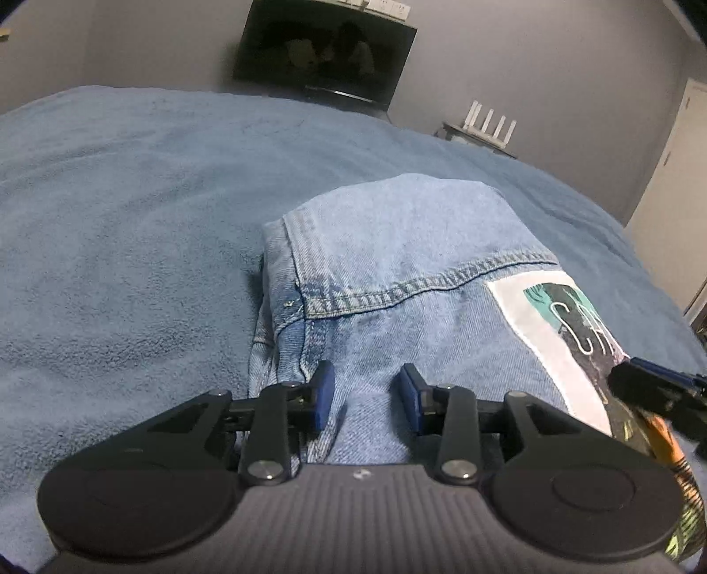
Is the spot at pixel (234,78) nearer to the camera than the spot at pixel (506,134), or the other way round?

The spot at pixel (234,78)

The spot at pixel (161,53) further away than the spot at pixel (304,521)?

Yes

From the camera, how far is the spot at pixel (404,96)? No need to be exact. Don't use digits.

One hundred sixty-one centimetres

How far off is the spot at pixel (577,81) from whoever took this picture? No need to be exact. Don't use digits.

One hundred forty-four centimetres

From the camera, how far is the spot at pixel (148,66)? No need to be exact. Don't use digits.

One hundred thirty-nine centimetres

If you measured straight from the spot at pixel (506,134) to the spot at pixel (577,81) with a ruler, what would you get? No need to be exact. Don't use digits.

Seventy centimetres

